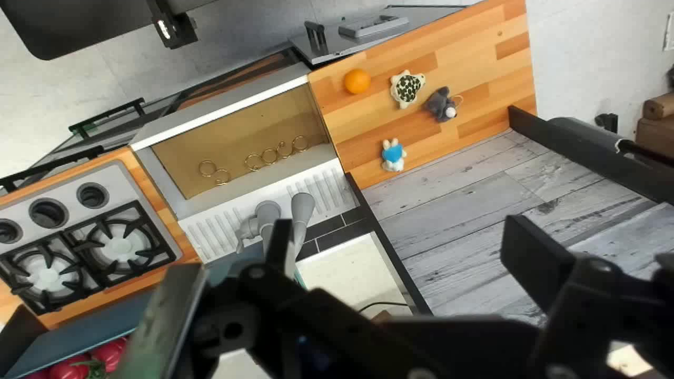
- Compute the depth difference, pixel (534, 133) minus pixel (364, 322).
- ~707 millimetres.
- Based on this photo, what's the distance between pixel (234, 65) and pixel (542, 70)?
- ~1100 millimetres.
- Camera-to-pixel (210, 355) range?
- ~106 millimetres.
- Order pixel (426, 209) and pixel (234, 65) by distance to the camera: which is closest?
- Pixel (426, 209).
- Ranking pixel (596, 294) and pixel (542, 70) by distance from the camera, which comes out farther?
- Pixel (542, 70).
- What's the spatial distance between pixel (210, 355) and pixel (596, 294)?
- ~103 millimetres.
